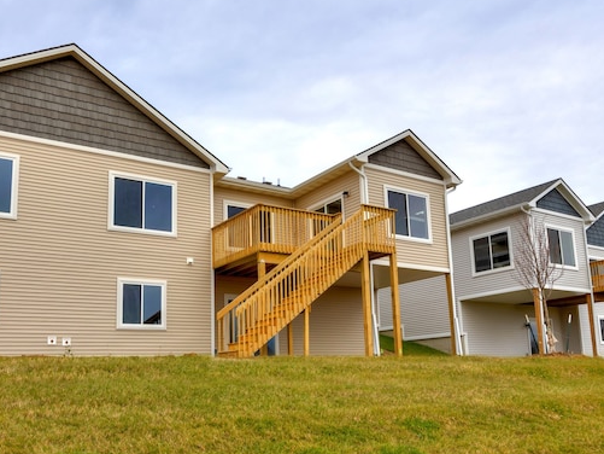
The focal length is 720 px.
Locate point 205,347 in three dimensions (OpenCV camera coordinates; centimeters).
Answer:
(-252, 314, 1892)

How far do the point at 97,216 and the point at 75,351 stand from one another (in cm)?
336

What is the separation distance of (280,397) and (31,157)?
9.79m

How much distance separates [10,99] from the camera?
17106mm

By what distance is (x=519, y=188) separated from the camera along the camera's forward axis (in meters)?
29.6

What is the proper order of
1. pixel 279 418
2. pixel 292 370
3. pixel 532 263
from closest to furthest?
pixel 279 418
pixel 292 370
pixel 532 263

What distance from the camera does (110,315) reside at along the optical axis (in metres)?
17.6

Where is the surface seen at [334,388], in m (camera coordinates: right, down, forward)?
(0.53, 2.62, 11.83)

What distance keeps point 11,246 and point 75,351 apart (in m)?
2.84

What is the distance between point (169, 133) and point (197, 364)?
829 centimetres

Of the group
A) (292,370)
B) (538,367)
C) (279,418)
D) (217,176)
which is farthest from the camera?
(217,176)

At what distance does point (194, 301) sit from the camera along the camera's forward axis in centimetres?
1902

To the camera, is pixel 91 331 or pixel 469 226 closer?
pixel 91 331

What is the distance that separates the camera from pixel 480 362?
15925mm

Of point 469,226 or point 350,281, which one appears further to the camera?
point 469,226

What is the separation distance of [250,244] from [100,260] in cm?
374

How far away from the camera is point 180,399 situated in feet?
34.1

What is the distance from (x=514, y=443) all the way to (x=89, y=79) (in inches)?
542

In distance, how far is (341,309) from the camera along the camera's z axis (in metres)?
23.2

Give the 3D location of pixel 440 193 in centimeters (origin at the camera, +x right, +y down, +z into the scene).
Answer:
(445, -107, 2337)

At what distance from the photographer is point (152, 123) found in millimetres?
19348

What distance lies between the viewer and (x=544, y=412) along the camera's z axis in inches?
449

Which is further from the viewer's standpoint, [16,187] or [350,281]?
[350,281]
